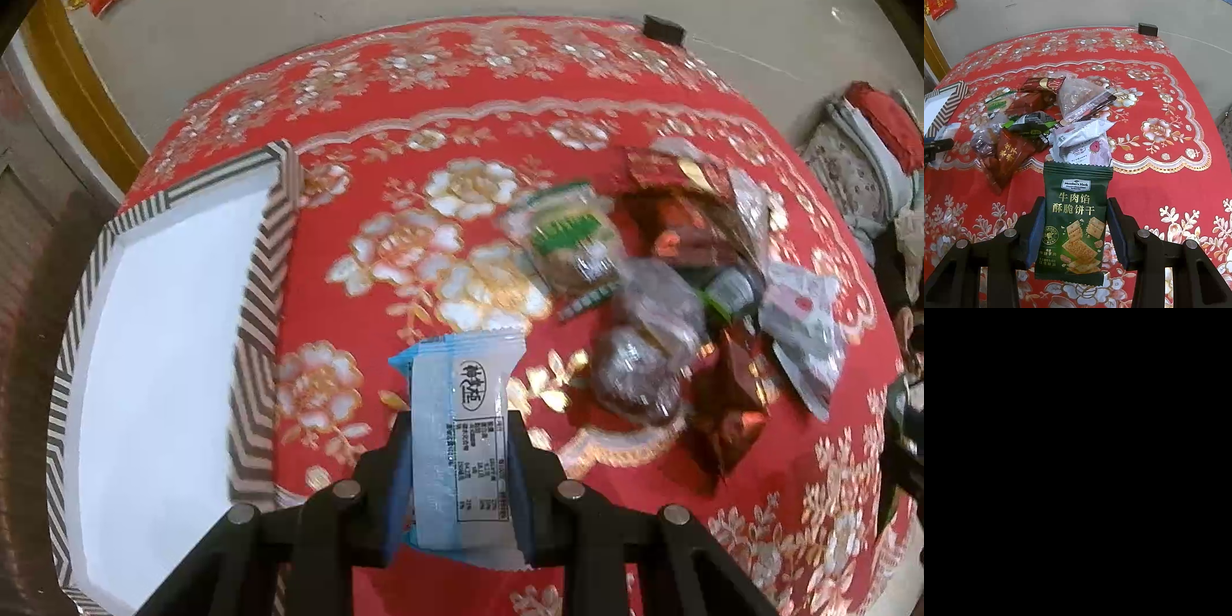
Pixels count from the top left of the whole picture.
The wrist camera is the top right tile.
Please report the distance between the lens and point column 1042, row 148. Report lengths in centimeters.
22.3 centimeters

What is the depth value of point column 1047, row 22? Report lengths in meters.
0.503 meters

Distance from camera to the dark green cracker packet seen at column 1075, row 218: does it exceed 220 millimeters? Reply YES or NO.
NO

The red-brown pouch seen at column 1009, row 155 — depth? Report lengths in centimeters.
18.9 centimeters

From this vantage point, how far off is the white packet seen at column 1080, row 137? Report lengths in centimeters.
18.4 centimeters

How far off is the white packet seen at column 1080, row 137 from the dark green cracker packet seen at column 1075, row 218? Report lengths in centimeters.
9.8 centimeters

